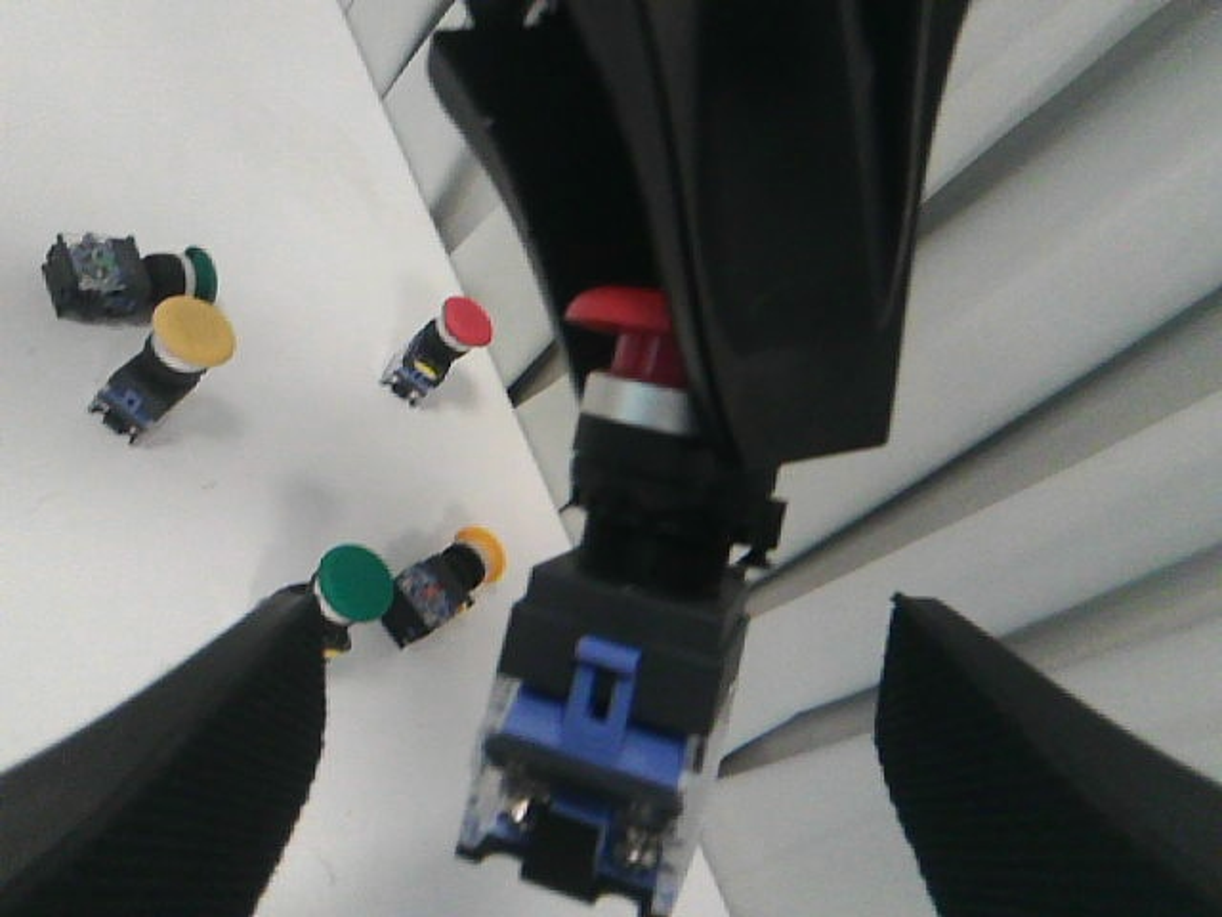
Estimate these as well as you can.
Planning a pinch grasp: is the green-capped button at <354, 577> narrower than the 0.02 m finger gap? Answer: No
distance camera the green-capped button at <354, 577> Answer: The camera is 44.0 cm from the green-capped button at <354, 577>.
